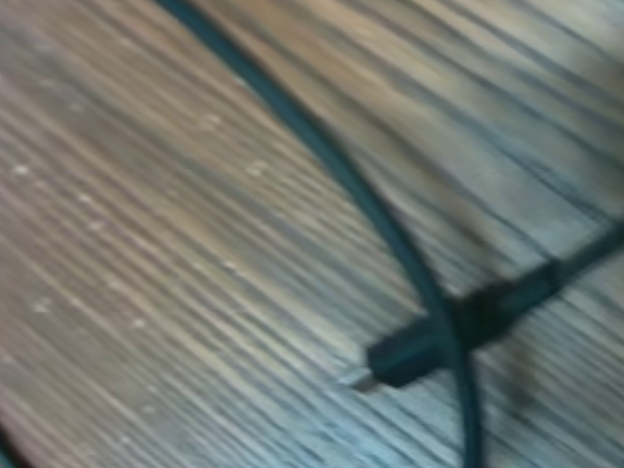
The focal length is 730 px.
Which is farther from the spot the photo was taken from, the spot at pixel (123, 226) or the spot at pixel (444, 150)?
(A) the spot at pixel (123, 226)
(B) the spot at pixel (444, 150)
(A) the spot at pixel (123, 226)
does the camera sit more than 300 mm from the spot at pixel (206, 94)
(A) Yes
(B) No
(B) No
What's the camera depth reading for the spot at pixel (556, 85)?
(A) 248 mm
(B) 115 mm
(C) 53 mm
(B) 115 mm
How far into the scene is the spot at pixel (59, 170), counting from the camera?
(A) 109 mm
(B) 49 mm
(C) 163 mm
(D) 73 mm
(C) 163 mm
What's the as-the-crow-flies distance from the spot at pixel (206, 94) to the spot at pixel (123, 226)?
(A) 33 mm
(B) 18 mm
(A) 33 mm
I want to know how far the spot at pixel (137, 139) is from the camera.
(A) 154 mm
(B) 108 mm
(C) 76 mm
(A) 154 mm
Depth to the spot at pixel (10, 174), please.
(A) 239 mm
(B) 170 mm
(B) 170 mm
